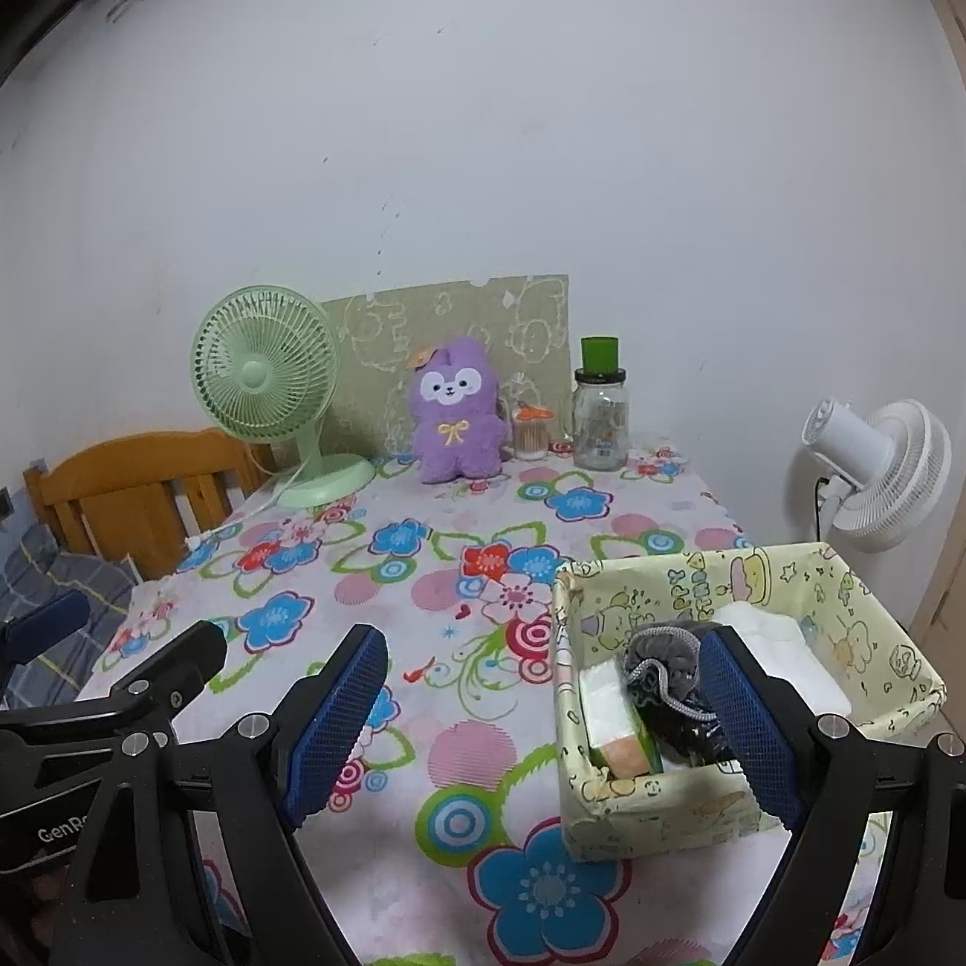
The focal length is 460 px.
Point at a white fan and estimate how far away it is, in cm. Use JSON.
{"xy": [889, 461], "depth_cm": 59.6}
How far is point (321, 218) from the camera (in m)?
0.57
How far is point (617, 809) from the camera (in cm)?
13.8
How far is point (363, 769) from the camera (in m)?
0.25
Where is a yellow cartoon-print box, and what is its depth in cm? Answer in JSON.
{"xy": [894, 689], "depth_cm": 18.3}
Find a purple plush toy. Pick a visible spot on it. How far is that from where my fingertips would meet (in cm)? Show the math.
Where the fingertips would meet: at (545, 635), depth: about 12.9 cm
Purple plush toy: at (461, 434), depth: about 62.3 cm
Ahead = object depth - fingertip depth = 62.3 - 12.9 = 49.4 cm
Right of the fingertips: about -11.3 cm
Down from the fingertips: about -14.0 cm
Distance = sqrt(ahead^2 + right^2 + down^2) = sqrt(49.4^2 + (-11.3)^2 + (-14.0)^2) = 52.6 cm
